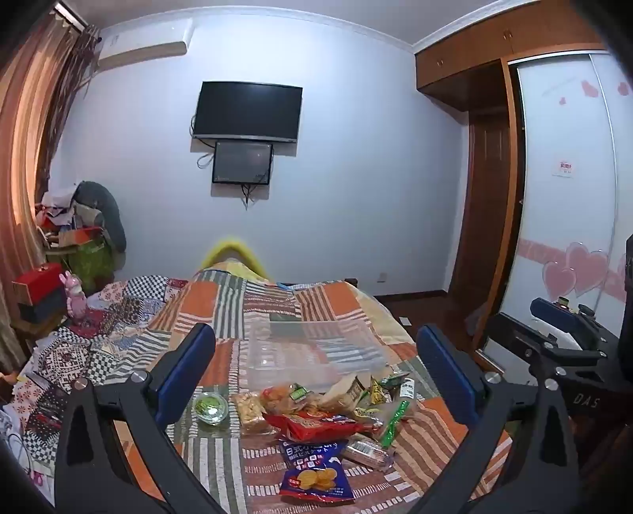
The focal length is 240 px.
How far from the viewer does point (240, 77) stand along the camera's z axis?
1355mm

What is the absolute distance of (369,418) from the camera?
284 mm

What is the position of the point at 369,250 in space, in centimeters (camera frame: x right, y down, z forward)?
(44.2, -4.4, 203.2)

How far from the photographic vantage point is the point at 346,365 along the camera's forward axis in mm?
487

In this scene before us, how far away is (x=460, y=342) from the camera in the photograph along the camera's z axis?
61.00 inches

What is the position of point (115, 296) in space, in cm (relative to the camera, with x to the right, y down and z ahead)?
(-98.3, 20.1, 87.3)

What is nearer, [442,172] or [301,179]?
[301,179]

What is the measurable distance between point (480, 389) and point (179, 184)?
5.962ft

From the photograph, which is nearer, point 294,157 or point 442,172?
point 294,157

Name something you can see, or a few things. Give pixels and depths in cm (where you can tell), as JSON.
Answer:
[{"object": "red bag", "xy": [317, 425], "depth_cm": 25.0}, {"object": "pink toy", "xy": [73, 297]}, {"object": "empty clear plastic box", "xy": [313, 352]}, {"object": "blue cracker bag", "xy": [315, 469]}, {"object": "round green cup", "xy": [211, 407], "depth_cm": 30.1}, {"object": "patchwork bedspread", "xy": [222, 308], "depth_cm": 77.0}]

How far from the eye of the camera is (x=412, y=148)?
1.882 meters

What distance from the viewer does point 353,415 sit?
0.990 ft

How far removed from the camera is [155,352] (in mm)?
506

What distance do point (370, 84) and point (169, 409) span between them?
2.206 meters

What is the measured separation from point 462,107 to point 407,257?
1.700 meters

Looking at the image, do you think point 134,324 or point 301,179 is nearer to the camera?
point 134,324

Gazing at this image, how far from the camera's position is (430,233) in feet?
7.143

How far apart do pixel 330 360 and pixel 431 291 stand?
7.345 feet
